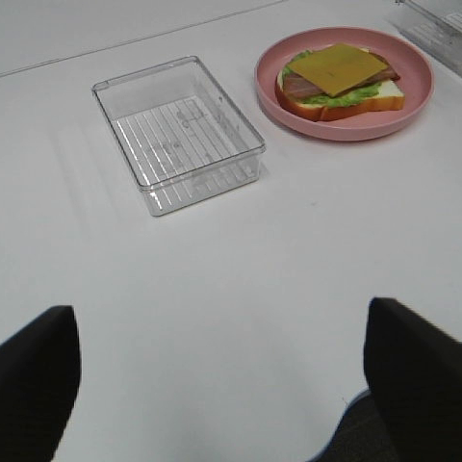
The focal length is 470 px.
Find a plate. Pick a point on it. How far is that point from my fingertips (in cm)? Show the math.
Where the fingertips would meet: pixel (218, 334), depth ≈ 12.1 cm
Plate: pixel (369, 125), depth ≈ 54.2 cm
Forward = object depth - fingertip depth = 54.2 - 12.1 = 42.1 cm
Right of the fingertips ≈ 17.1 cm
Down from the fingertips ≈ -12.8 cm
Straight-line distance = sqrt(forward^2 + right^2 + down^2) = sqrt(42.1^2 + 17.1^2 + (-12.8)^2) = 47.2 cm
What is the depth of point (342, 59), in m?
0.58
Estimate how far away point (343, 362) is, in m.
0.37
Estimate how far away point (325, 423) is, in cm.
33.9
